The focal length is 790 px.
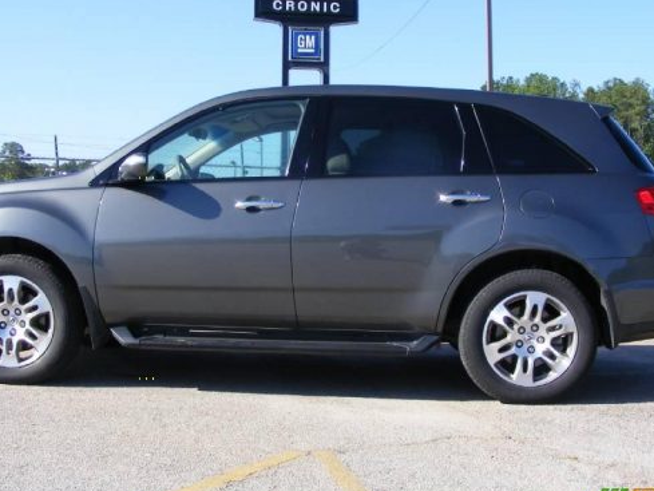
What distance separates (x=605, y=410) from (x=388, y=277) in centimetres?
153

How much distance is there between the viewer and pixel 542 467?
3813 mm

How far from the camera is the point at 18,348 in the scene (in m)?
4.94

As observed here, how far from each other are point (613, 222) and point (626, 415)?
1.14 metres

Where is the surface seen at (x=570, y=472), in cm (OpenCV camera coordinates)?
(113, 106, 376)

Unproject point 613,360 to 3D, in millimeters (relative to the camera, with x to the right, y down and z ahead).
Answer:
(2275, 914, 6403)

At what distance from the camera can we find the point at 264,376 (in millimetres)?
5507

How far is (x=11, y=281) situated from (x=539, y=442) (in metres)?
3.27

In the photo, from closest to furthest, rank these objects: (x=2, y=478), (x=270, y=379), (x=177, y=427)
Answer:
(x=2, y=478) < (x=177, y=427) < (x=270, y=379)

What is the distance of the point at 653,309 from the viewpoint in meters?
4.81

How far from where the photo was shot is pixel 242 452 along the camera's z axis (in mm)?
3885

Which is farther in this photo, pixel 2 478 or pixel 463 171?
pixel 463 171

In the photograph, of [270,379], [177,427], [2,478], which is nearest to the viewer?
[2,478]

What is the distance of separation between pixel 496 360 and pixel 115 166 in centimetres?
266

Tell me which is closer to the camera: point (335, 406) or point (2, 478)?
point (2, 478)

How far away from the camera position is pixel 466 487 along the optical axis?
139 inches

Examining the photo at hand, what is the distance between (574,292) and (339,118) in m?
1.78

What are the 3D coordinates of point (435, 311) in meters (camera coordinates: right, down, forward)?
(0.65, 0.39, 4.80)

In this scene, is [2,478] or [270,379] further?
[270,379]

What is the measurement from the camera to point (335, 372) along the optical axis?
571 cm

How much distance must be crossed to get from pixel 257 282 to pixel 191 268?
42 cm

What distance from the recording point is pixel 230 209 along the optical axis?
191 inches

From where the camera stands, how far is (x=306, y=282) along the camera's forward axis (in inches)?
189
